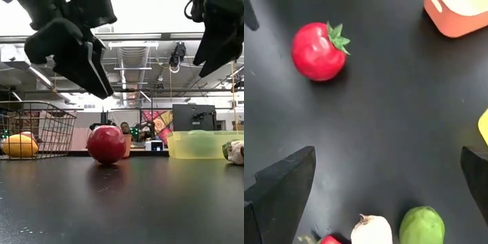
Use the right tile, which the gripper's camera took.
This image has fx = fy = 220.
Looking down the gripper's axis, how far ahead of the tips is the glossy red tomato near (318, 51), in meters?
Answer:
Approximately 0.167 m.
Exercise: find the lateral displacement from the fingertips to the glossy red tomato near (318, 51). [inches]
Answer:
Left by 2.9 in.
